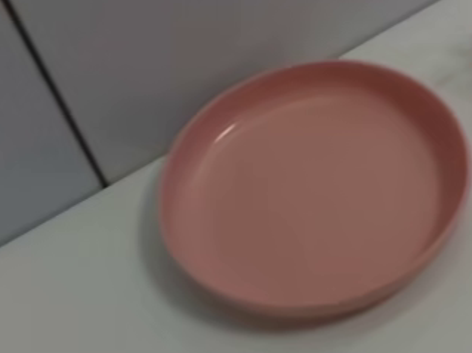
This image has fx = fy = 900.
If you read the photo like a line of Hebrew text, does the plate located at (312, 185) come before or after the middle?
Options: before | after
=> before
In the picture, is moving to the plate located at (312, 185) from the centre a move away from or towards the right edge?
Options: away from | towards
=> towards
